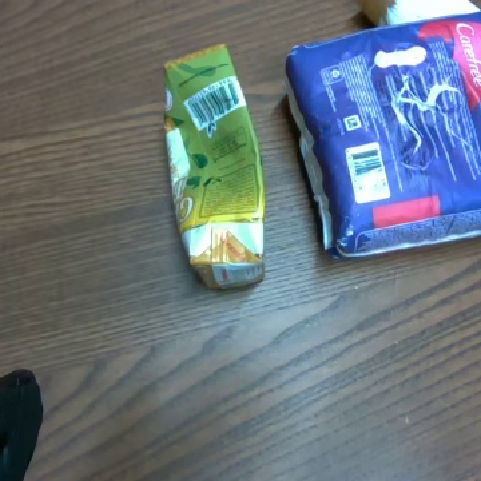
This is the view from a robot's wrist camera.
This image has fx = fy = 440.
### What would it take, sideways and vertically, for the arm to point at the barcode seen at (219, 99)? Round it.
left by 2 cm, then up by 4 cm

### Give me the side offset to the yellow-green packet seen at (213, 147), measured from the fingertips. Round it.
left by 3 cm

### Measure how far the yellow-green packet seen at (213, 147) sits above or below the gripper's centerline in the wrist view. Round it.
up by 1 cm

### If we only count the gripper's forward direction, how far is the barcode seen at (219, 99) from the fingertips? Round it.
18 cm

